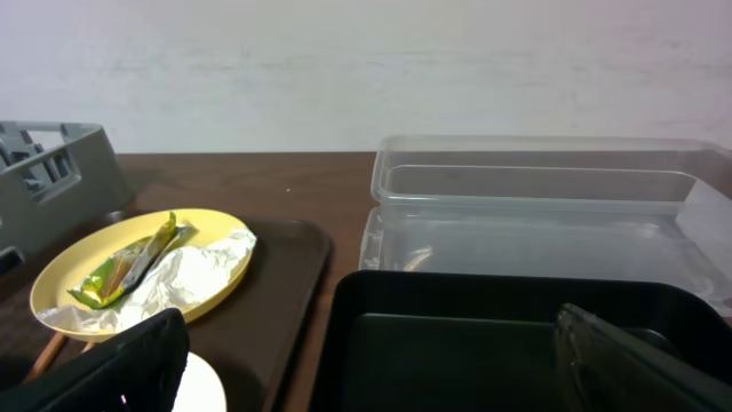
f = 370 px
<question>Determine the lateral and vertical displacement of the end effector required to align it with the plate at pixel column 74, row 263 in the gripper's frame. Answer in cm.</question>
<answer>Left by 28.1 centimetres / down by 13.0 centimetres.</answer>
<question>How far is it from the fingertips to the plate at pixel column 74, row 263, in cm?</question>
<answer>Approximately 38.4 centimetres.</answer>
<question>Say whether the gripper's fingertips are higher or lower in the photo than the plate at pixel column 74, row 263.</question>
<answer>Lower.</answer>
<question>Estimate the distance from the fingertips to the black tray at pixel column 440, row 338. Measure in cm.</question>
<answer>Approximately 21.8 centimetres.</answer>
